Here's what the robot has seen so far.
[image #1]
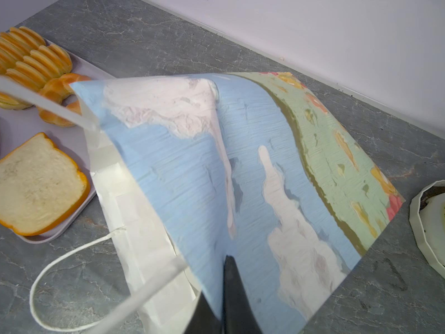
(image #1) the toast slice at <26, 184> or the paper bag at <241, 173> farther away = The toast slice.
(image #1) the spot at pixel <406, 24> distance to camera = 310 millimetres.
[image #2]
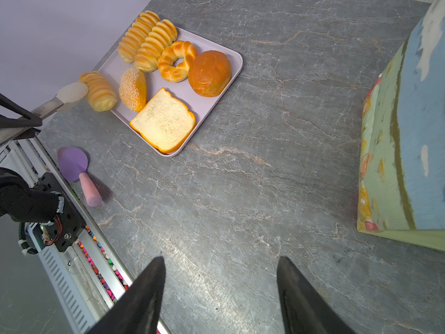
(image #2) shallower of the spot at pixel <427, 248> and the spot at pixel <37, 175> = The spot at pixel <427, 248>.
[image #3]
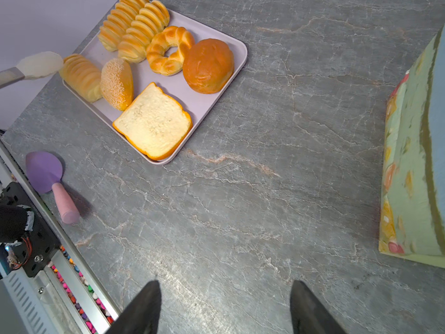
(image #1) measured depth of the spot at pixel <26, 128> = 322 millimetres.
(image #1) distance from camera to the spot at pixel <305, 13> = 362 millimetres.
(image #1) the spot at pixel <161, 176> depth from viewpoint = 89 millimetres.
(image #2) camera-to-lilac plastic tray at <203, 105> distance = 404 millimetres.
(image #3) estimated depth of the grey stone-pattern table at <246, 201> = 331 millimetres.
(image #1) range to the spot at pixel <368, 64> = 374 millimetres.
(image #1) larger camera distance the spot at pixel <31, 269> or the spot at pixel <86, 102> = The spot at pixel <31, 269>.
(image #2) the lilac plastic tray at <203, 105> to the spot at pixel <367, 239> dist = 357 millimetres.
